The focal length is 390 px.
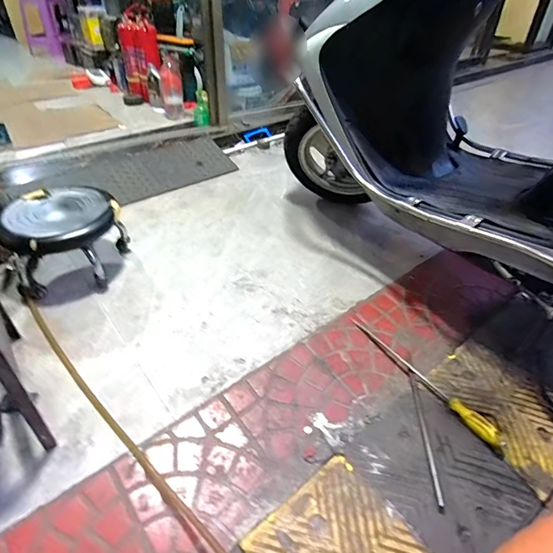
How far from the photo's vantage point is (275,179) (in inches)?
65.99

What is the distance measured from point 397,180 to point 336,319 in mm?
414

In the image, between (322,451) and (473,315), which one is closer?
(322,451)

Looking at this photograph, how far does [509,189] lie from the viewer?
975mm

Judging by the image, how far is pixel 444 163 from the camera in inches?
44.20

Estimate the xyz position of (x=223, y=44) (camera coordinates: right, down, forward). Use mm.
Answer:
(-254, -1100, 1790)

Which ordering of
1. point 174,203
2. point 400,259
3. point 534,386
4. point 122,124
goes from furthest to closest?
1. point 122,124
2. point 174,203
3. point 400,259
4. point 534,386

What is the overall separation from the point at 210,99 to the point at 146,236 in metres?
1.023

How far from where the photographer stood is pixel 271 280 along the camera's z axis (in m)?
1.168

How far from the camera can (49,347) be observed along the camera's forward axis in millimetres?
945

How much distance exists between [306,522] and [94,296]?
79.2 cm

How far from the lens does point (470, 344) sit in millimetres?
1037

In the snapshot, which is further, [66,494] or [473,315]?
[473,315]

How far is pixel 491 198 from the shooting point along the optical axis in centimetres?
95.9

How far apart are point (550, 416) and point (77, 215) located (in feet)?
4.217

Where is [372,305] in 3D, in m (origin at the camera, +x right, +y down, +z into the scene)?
(0.268, 0.080, 1.105)

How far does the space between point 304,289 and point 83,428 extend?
65.1 centimetres

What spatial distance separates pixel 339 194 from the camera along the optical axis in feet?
4.910

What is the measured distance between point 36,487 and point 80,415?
143 millimetres

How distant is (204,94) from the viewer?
1.993 m

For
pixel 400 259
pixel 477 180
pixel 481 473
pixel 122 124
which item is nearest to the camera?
pixel 481 473

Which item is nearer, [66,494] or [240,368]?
[66,494]

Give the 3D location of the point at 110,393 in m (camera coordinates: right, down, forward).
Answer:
(-0.367, 0.258, 0.855)
